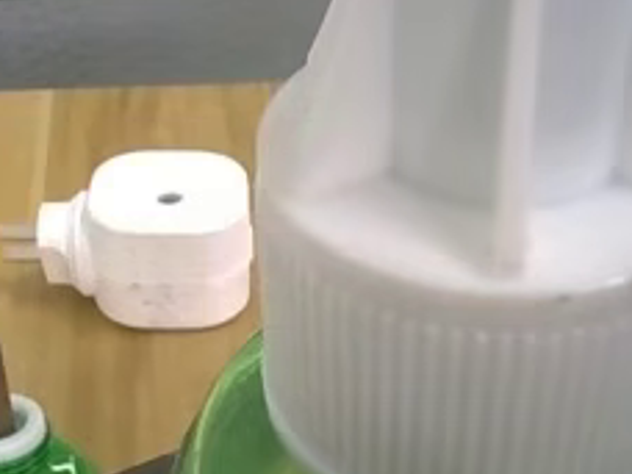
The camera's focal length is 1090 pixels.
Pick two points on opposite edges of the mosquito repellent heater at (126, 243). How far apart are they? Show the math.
True size ~ 5.9 cm
Edges: (126, 153), (126, 325)
Size in the image = 325 - 153 = 172 px
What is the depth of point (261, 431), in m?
0.067
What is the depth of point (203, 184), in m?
0.360
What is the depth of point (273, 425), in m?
0.066
